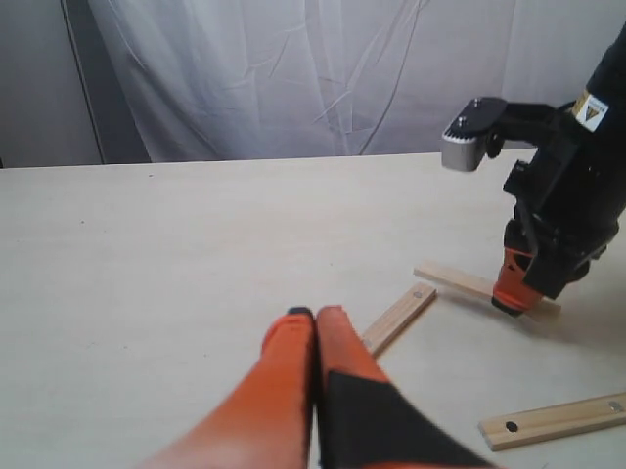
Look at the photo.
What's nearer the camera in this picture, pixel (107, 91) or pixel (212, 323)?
pixel (212, 323)
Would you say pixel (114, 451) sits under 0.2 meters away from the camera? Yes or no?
no
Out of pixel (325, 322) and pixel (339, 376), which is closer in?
pixel (339, 376)
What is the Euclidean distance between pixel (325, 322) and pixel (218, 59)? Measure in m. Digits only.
0.751
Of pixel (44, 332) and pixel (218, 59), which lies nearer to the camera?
pixel (44, 332)
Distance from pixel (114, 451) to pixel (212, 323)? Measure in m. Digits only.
0.120
